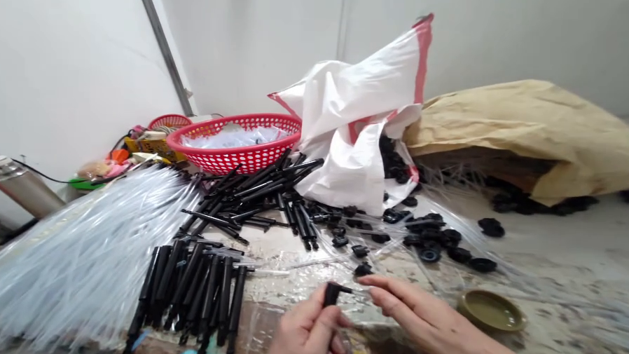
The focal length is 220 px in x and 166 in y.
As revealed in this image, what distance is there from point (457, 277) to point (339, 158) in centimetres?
31.0

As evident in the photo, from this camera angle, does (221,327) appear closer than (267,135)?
Yes

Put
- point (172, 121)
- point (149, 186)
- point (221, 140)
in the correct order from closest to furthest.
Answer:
point (149, 186) → point (221, 140) → point (172, 121)

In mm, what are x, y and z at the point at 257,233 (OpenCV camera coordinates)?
(-116, 154, 438)

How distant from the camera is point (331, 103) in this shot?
543 mm

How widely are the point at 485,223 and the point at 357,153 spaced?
0.307 m

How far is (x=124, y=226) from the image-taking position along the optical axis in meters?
0.354

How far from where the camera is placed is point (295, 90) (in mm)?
610

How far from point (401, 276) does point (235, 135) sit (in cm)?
66.8

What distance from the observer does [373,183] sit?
429 mm

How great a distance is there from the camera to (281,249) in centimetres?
40.7

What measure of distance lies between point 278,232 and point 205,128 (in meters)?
0.608

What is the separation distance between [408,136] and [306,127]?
271 millimetres

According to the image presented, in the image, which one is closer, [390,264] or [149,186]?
[390,264]

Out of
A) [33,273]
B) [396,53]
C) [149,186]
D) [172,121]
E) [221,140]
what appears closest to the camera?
[33,273]

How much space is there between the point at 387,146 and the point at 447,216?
27.0 centimetres

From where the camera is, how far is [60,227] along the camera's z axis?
315mm

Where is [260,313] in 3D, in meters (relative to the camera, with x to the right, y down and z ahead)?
(-0.075, 0.257, 0.295)

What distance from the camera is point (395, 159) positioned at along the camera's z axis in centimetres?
63.7

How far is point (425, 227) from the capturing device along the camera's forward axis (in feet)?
1.575

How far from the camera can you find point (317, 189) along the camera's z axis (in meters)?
0.501

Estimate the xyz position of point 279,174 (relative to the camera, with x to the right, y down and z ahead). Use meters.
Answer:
(-0.084, -0.007, 0.534)

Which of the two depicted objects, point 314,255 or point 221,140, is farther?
point 221,140
